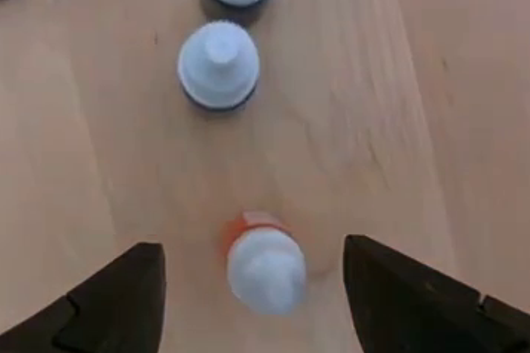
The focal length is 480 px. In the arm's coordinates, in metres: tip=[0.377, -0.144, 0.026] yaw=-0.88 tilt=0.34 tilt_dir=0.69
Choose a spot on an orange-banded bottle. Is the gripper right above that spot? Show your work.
Orange-banded bottle: at (265, 266)
Spot straight below the gripper: (257, 253)
Gap right in the image ≈ 0.000 m
Gap up in the image ≈ 0.000 m
Image right, in the arm's axes = (cos(yaw), sin(yaw)) = (cos(-0.88), sin(-0.88)) = (0.637, -0.771)
Image up, in the arm's axes = (-sin(yaw), cos(yaw)) = (0.771, 0.637)
Move = gap right * image right + gap up * image up = 0.000 * (0.637, -0.771) + 0.000 * (0.771, 0.637) = (0.000, 0.000) m
New position = tip + move = (0.377, -0.144) + (0.000, 0.000) = (0.377, -0.144) m
Distance to move = sqrt(0.000^2 + 0.000^2) = 0.000 m
Lined up (within 0.02 m)? 0.000 < 0.02, so yes
